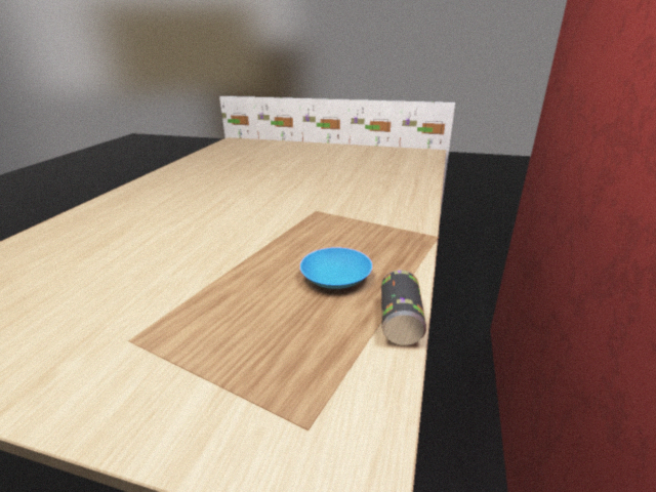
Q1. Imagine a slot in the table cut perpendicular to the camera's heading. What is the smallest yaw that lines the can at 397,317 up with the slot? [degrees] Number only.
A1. 84

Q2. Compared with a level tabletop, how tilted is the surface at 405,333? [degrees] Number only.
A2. 90

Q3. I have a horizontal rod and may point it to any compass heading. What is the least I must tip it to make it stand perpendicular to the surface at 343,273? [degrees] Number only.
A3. 89

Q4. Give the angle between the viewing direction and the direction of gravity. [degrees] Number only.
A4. 62

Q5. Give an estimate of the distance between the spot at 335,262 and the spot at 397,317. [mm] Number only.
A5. 262

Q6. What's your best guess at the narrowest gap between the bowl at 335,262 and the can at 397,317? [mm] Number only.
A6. 40

